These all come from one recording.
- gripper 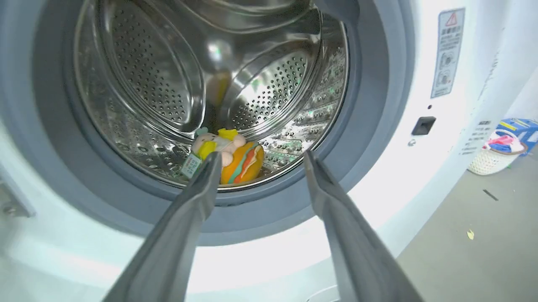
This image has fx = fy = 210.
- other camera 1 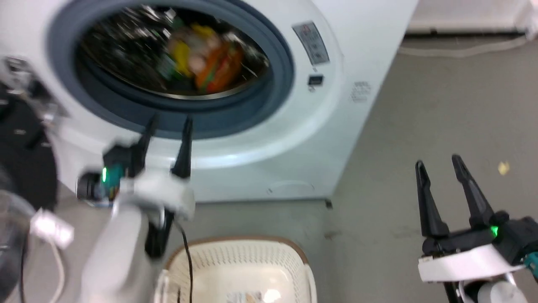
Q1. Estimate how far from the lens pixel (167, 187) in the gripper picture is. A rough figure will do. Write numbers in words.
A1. twenty-nine centimetres

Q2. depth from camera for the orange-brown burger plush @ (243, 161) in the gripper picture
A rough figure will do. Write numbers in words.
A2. forty-four centimetres

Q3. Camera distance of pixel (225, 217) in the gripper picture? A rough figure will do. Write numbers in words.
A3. twenty-eight centimetres

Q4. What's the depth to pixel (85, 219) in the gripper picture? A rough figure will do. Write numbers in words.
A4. twenty centimetres

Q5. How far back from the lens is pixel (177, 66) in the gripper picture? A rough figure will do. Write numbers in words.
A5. forty-eight centimetres

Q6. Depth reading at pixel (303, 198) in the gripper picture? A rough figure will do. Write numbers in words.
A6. twenty-seven centimetres

